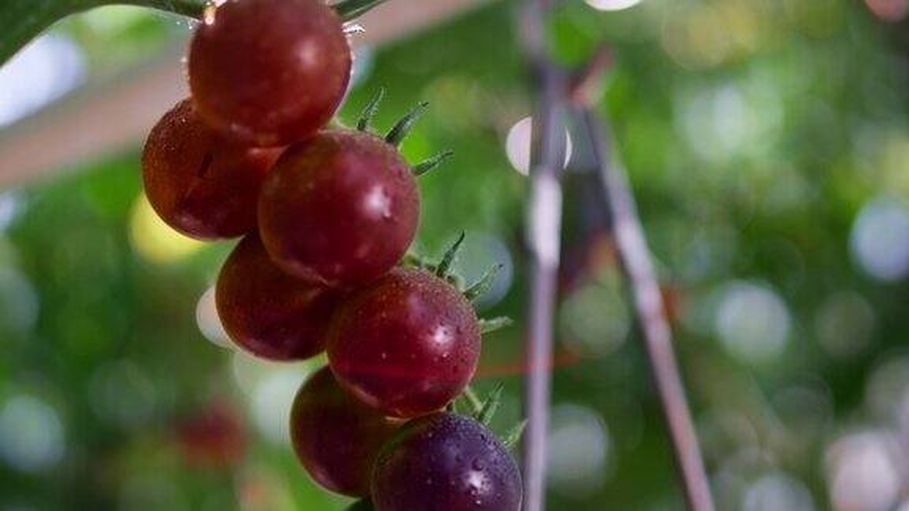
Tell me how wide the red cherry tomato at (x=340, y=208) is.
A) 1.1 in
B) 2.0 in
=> A)
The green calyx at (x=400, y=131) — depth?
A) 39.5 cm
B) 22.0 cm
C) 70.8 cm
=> A)
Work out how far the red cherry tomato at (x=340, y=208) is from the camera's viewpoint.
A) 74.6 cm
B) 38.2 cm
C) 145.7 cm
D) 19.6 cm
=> B)
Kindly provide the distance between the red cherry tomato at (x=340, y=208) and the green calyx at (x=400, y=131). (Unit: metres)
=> 0.021 m
